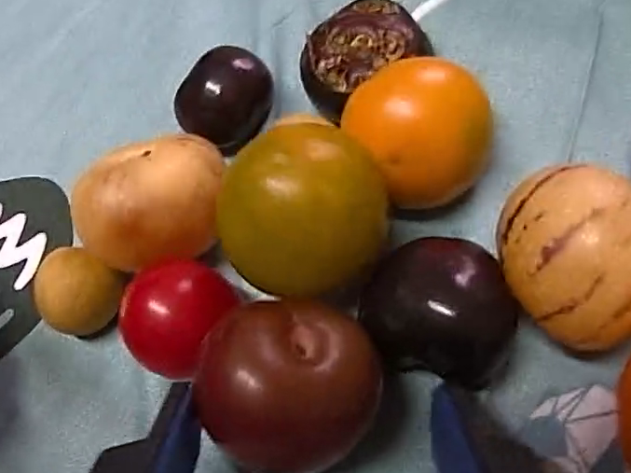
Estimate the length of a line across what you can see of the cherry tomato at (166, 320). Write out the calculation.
Actual size ≈ 2.9 cm
Opposite edges: (139, 363), (203, 264)
Size in the image = sqrt((203 - 139)^2 + (363 - 264)^2) = 118 px
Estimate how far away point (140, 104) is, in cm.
20.2
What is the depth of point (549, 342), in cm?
12.6
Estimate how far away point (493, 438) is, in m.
0.091
